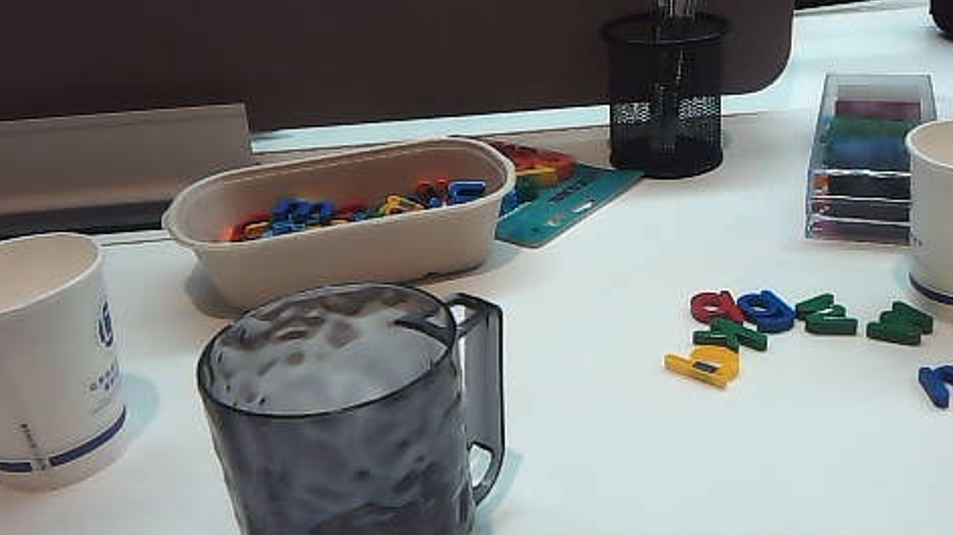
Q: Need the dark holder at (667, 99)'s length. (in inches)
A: 4.3 inches
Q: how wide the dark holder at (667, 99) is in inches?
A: 3.0 inches
